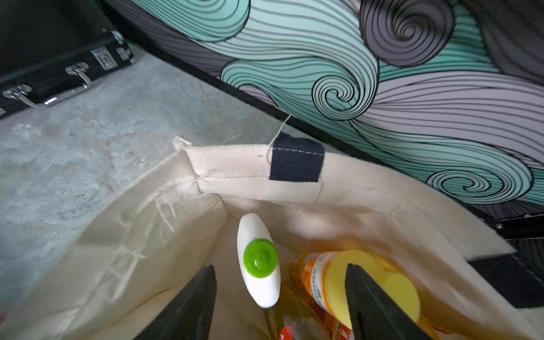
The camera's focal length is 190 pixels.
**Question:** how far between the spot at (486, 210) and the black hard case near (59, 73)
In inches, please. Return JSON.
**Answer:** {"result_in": 37.3}

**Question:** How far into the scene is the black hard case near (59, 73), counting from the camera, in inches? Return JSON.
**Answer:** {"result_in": 14.6}

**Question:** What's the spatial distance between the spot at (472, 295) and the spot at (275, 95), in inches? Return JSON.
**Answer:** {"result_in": 16.9}

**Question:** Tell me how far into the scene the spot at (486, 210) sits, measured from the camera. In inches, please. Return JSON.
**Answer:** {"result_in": 17.3}

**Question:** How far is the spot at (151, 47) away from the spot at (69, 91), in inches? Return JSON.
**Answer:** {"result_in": 7.6}

